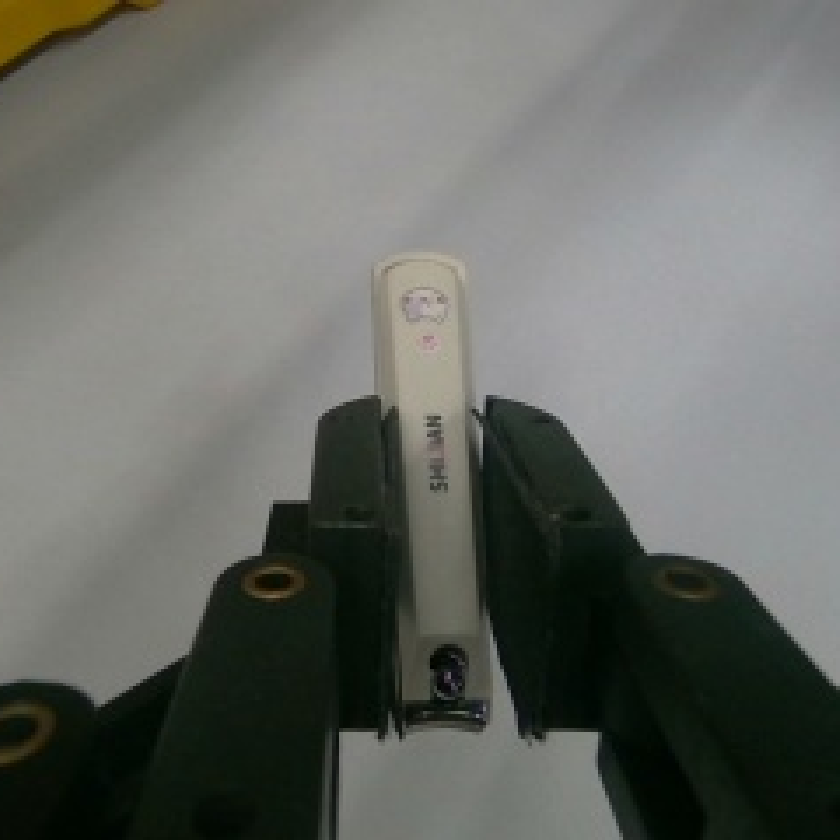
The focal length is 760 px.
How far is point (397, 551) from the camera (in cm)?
8.4
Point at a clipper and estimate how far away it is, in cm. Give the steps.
Pixel: (421, 372)
Edges: (417, 253), (446, 725)
Apparent size = sqrt((446 - 417)^2 + (725 - 253)^2) = 473 px
Real size: about 5.9 cm
Depth = focal length * real size / apparent size = 760 * 5.9 / 473 = 9.5 cm
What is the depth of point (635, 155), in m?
0.22
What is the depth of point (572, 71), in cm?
23.3
